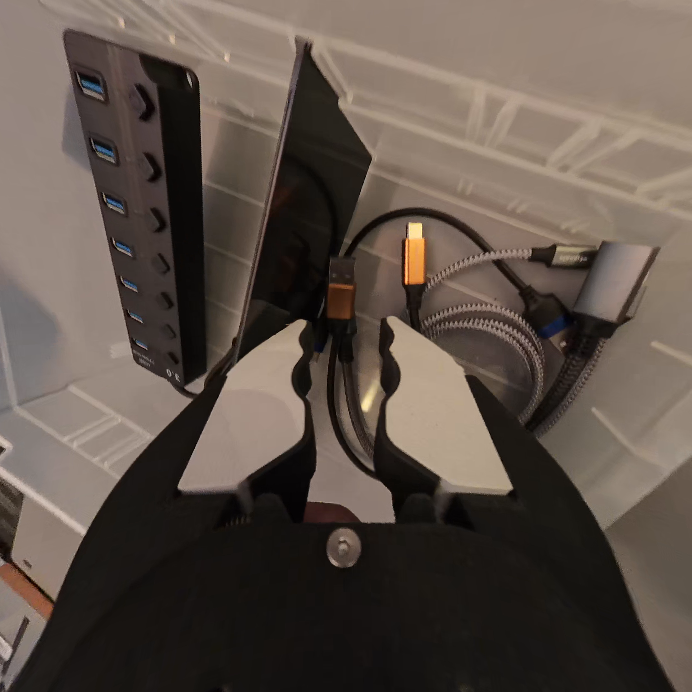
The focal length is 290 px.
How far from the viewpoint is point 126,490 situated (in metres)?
0.061

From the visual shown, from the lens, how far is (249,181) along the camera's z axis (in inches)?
6.41

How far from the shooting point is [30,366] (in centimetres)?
16.8

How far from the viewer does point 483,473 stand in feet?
0.211

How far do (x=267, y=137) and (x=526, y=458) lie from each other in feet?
0.590

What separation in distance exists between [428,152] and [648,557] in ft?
0.770

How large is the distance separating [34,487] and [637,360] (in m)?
0.275

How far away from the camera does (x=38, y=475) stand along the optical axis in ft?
0.488

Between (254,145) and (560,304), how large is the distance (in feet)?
0.560

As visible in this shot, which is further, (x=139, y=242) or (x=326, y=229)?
(x=139, y=242)

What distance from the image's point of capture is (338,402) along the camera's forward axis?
0.619ft

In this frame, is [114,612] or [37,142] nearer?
[114,612]

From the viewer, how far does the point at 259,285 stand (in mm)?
98

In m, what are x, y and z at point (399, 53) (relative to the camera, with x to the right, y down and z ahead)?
(0.011, -0.062, 0.061)

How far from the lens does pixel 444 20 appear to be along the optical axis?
4.9cm

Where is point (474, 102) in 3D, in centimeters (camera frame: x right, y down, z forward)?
(2.9, -5.6, 6.6)

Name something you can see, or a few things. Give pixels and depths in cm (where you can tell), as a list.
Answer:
- orange USB-A plug (340, 296): 13.7 cm
- dark slab-shaped hub (307, 187): 9.7 cm
- grey adapter (617, 284): 11.1 cm
- clear bin (487, 123)
- long black hub (150, 209): 13.4 cm

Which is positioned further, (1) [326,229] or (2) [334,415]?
(2) [334,415]
